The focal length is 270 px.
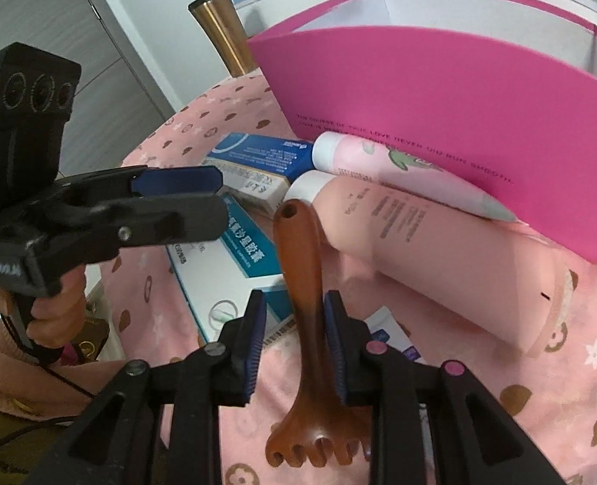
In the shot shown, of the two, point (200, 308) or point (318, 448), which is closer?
point (318, 448)

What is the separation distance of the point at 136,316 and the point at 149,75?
1.41 metres

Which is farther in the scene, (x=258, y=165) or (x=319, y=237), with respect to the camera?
(x=258, y=165)

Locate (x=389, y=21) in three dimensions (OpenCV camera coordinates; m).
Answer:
(0.124, -0.294, 0.246)

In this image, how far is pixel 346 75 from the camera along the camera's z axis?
0.431 ft

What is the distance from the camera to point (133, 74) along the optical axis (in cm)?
95.3

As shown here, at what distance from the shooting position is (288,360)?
130mm

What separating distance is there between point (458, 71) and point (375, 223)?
84 millimetres

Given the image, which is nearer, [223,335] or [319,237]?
[223,335]

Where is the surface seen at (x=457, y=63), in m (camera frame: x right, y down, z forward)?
(0.069, -0.076, 0.079)

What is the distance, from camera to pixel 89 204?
12.3cm

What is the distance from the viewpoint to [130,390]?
5.6 centimetres

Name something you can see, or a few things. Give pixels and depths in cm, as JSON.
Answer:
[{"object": "brown wooden scratcher", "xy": [304, 263], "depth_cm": 12.3}, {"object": "small white tube", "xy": [386, 323], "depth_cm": 12.2}]

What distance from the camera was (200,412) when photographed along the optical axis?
53mm

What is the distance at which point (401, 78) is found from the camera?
108mm

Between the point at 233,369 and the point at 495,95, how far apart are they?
0.480 ft

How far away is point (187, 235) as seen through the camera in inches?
3.57

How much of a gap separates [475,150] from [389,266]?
7.8cm
